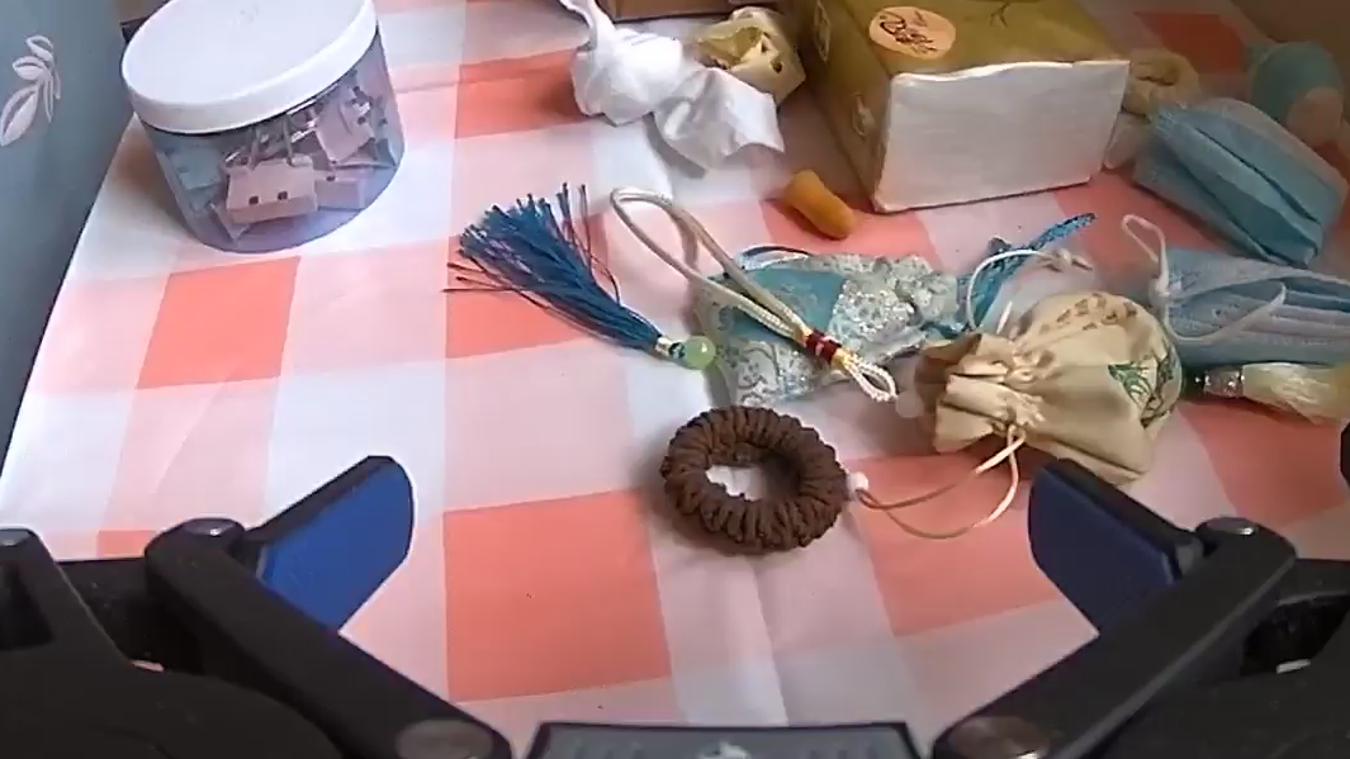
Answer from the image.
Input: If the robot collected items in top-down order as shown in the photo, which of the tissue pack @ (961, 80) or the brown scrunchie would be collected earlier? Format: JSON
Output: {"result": "the tissue pack"}
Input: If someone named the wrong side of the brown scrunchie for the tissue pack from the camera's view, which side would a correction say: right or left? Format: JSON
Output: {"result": "right"}
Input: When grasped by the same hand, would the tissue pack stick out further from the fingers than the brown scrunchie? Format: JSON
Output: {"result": "yes"}
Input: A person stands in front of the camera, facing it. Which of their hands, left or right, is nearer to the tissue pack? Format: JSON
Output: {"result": "left"}
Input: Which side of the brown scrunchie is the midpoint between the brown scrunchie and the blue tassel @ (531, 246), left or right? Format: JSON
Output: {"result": "left"}
